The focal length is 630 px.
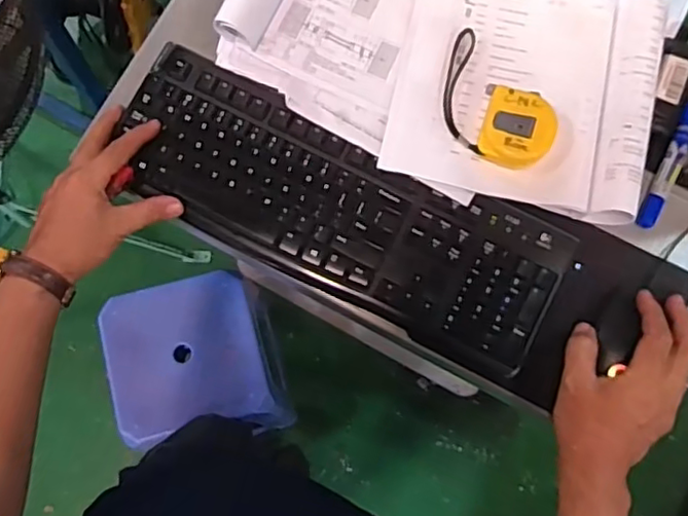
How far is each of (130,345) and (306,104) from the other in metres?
0.678

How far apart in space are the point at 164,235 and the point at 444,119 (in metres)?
1.232

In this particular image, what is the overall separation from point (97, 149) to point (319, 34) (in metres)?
0.248

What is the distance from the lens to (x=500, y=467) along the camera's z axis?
1.644 metres

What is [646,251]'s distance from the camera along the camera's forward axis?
0.630 meters

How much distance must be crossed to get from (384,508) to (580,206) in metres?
1.235

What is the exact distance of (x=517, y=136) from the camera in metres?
0.593

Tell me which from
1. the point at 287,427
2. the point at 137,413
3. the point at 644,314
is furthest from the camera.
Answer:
the point at 287,427

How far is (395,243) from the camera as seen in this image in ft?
1.977

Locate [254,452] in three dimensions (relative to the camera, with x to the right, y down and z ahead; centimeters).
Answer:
(-22.0, 47.8, 154.5)

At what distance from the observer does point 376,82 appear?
63.5 centimetres

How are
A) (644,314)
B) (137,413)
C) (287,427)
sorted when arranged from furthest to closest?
(287,427) > (137,413) > (644,314)

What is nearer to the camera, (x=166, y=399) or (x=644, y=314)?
(x=644, y=314)

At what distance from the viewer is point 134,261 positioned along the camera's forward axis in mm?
1670

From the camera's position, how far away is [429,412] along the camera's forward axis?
5.407 ft

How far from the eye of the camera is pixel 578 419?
54.5cm

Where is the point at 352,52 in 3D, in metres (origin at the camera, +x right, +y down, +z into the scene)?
(0.008, -0.207, 0.641)

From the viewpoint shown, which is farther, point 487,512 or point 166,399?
point 487,512

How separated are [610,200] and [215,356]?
2.366 feet

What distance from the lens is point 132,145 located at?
583mm

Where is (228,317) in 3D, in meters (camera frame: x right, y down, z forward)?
(-0.203, 0.104, 1.109)

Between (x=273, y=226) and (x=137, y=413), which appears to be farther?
(x=137, y=413)

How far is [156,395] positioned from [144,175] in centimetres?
59.4
